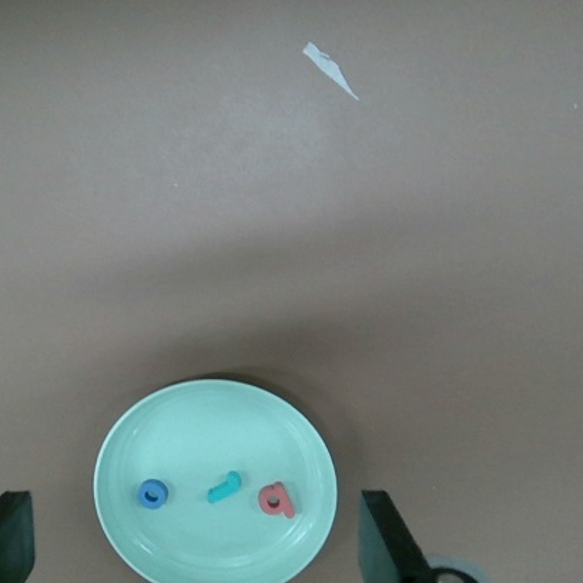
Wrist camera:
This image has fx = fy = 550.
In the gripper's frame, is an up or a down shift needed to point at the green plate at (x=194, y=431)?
down
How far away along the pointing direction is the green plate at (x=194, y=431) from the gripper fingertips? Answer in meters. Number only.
0.288
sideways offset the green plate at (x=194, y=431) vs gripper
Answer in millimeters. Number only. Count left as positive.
22
